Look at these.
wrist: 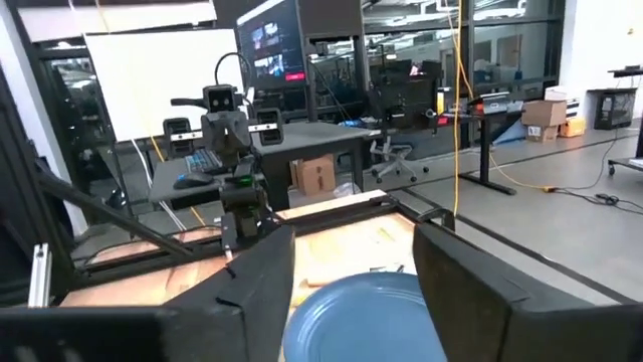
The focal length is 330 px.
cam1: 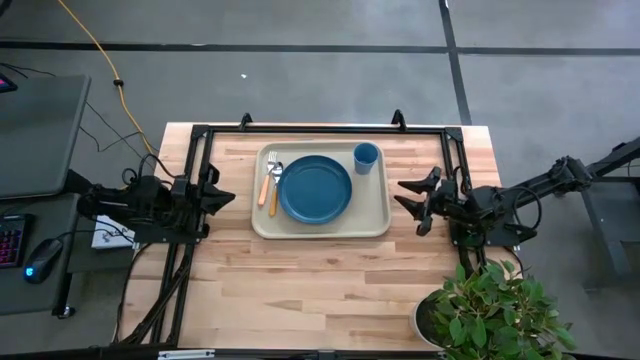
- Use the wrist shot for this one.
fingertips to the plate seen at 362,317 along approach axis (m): 0.275
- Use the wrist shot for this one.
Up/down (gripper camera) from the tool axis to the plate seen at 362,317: down
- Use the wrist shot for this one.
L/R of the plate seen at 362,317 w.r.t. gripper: right
